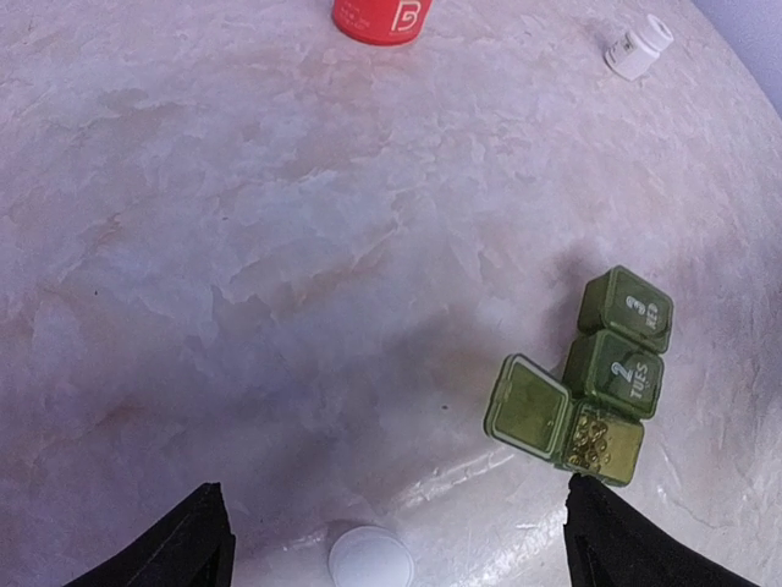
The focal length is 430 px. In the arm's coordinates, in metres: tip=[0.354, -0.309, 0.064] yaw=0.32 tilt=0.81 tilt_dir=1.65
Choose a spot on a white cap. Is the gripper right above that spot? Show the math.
White cap: at (370, 560)
Spot straight below the gripper: (359, 484)
Gap right in the image ≈ 0.004 m
Gap up in the image ≈ -0.030 m
Image right, in the arm's axes = (cos(yaw), sin(yaw)) = (cos(0.32), sin(0.32)) = (0.949, 0.315)
Image up, in the arm's axes = (-sin(yaw), cos(yaw)) = (-0.315, 0.949)
Move = gap right · image right + gap up · image up = 0.004 · (0.949, 0.315) + (-0.030) · (-0.315, 0.949) = (0.013, -0.027) m
New position = tip + move = (0.354, -0.309) + (0.013, -0.027) = (0.367, -0.336) m
Distance to move = √(0.013² + (-0.027)²) = 0.030 m
Lined up (within 0.02 m)? 0.030 ≥ 0.02, so no
